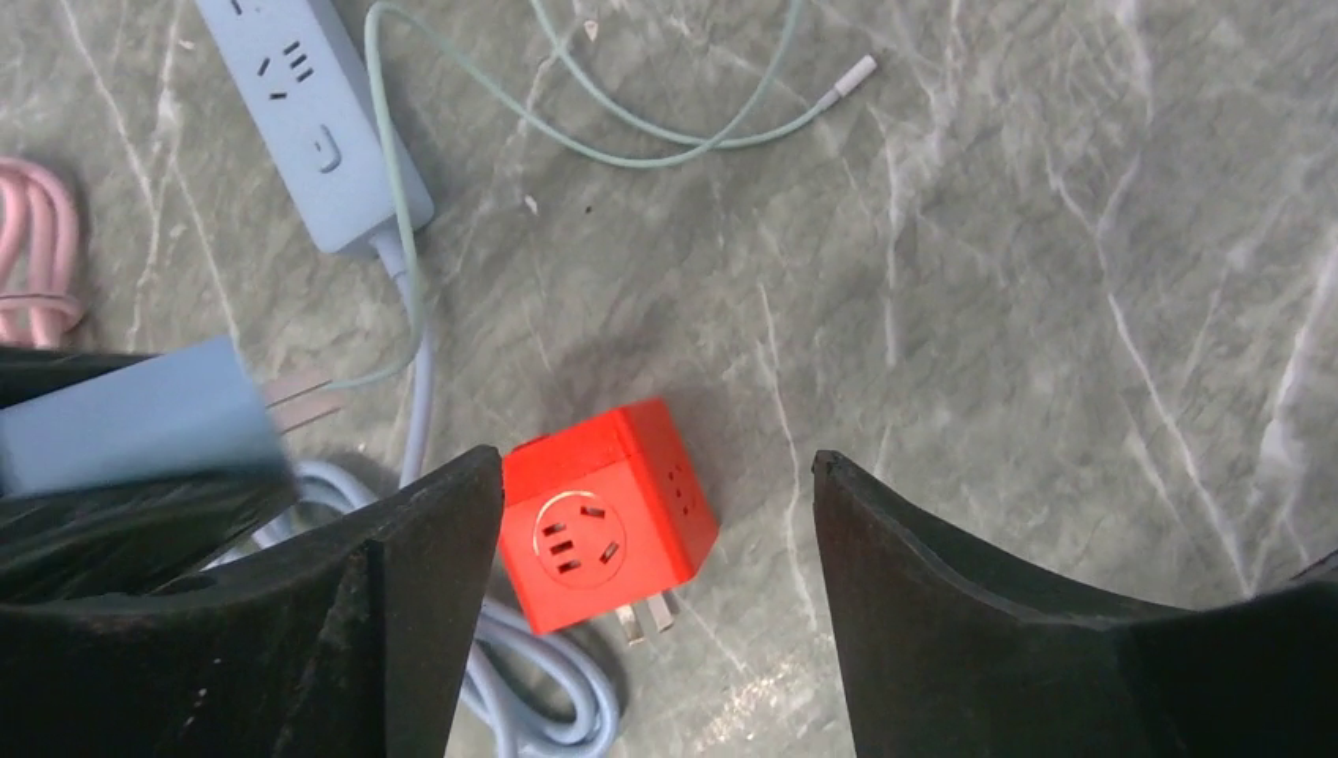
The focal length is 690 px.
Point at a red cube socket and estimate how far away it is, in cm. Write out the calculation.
Position in the image: (611, 528)
Endpoints: (567, 430), (633, 603)
Apparent size = sqrt((633 - 567)^2 + (603 - 430)^2) = 185 px
Actual size ≈ 5.8 cm
Distance = focal length * actual size / apparent size = 690 * 5.8 / 185 = 21.6 cm
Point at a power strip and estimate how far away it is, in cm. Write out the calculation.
Position in the image: (281, 38)
Endpoints: (263, 137), (368, 85)
Apparent size = sqrt((368 - 263)^2 + (137 - 85)^2) = 117 px
Actual size ≈ 4.7 cm
Distance = focal length * actual size / apparent size = 690 * 4.7 / 117 = 27.7 cm
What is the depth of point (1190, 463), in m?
0.236
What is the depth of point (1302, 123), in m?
0.227
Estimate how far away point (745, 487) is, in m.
0.266
